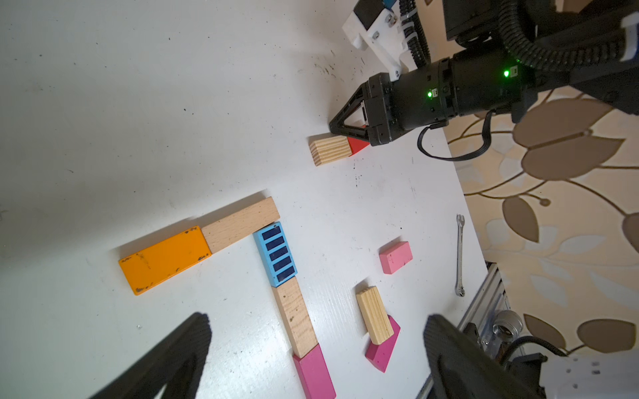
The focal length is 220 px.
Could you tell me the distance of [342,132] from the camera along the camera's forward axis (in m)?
0.305

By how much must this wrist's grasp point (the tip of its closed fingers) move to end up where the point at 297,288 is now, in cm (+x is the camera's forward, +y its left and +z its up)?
(14.4, 2.3, -4.0)

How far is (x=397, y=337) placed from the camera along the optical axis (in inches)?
12.28

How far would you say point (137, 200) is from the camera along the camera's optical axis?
186 millimetres

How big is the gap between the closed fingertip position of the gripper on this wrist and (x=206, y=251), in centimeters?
14.1

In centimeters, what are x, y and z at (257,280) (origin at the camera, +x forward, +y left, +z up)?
(23.0, 6.4, -8.0)

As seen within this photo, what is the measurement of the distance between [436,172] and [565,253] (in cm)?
32.6

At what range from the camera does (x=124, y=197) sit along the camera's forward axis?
0.595 ft

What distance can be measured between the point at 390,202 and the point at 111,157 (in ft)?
1.150

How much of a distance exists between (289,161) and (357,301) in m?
0.196

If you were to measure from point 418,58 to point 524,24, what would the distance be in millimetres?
88

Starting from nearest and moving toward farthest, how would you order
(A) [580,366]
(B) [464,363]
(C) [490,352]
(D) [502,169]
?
(B) [464,363] → (A) [580,366] → (C) [490,352] → (D) [502,169]

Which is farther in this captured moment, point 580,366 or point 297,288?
point 580,366

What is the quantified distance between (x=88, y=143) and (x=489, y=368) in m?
0.270

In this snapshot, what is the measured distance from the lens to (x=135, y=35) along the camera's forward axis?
8.05 inches

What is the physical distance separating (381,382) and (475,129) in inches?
21.46

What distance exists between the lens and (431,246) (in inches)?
16.65

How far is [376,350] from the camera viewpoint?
291mm

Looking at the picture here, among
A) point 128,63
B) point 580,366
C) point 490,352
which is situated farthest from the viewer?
point 490,352

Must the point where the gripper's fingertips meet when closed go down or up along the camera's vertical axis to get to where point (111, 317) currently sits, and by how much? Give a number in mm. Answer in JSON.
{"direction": "down", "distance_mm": 33}

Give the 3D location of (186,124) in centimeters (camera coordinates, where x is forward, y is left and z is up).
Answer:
(21.6, 12.9, 6.7)

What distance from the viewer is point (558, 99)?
1.412 feet

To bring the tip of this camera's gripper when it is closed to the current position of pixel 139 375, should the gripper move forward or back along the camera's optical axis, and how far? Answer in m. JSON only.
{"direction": "back", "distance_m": 0.034}

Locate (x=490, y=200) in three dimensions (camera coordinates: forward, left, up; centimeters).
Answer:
(55.9, -43.0, -0.4)

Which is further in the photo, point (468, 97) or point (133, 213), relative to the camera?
point (468, 97)

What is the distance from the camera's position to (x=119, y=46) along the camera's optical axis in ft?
0.644

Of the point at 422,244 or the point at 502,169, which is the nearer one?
the point at 422,244
